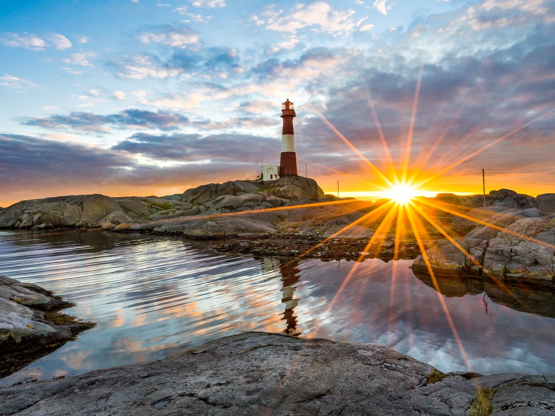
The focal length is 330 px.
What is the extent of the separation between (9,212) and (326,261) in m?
73.0

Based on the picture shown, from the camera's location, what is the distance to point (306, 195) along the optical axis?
76.4 m

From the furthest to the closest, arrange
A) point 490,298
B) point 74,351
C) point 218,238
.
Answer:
point 218,238 > point 490,298 > point 74,351

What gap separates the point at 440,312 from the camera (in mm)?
13689

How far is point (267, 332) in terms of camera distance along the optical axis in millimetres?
10591

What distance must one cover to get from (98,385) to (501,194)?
7553 cm

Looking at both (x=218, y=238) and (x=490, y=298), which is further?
(x=218, y=238)

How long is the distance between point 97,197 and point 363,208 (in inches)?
2172

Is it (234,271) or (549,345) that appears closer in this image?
(549,345)

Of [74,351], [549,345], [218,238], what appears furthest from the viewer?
[218,238]

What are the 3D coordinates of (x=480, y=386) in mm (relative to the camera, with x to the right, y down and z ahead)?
(3232, 2879, 5650)

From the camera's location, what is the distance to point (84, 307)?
13.0 metres

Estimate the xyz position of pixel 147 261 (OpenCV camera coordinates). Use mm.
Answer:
(-10020, 4157, 24878)

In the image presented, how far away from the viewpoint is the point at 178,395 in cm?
506

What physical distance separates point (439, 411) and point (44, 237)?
2095 inches

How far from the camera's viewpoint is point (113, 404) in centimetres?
467

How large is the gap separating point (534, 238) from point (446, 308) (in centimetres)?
896

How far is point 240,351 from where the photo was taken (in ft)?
24.4

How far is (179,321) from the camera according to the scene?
11.7 metres

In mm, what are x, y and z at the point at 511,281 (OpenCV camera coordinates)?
(11949, 3805, 18209)

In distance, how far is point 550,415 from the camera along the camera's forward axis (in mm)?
4358

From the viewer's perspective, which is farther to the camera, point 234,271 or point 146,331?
point 234,271

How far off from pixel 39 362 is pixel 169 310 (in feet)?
17.3
